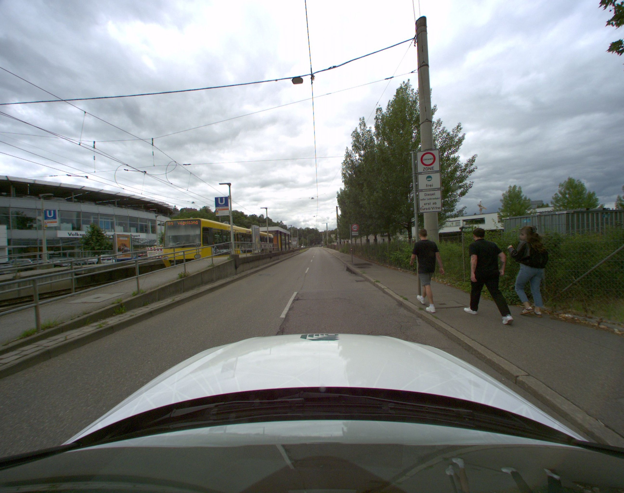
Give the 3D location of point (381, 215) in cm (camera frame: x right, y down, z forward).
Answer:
(421, -188, 1519)

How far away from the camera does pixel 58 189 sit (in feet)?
127

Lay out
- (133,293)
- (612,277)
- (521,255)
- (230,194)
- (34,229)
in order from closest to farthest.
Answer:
(521,255) < (612,277) < (133,293) < (230,194) < (34,229)

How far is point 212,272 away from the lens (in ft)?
32.3

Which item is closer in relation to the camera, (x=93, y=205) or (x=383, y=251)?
(x=383, y=251)

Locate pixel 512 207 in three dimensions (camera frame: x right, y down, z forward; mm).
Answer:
(32389, -6063, 38620)

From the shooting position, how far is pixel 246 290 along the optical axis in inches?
337

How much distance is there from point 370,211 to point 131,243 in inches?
735

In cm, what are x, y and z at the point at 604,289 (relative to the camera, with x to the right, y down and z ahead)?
(622, 95, 503)

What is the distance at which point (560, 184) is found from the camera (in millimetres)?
37767

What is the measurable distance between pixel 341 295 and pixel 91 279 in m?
15.4

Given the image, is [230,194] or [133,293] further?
[230,194]

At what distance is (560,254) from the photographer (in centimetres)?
510

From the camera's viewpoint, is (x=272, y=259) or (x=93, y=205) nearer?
(x=272, y=259)

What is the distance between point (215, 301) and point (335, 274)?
23.5 ft

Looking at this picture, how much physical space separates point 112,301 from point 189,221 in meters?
9.86

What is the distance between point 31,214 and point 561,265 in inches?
2415

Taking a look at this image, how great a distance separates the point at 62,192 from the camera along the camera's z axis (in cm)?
4077

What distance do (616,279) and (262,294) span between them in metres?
8.71

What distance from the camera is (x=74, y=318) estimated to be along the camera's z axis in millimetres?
4489

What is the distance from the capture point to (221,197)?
41.6ft

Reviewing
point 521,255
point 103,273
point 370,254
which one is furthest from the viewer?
point 370,254

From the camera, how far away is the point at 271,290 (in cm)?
854
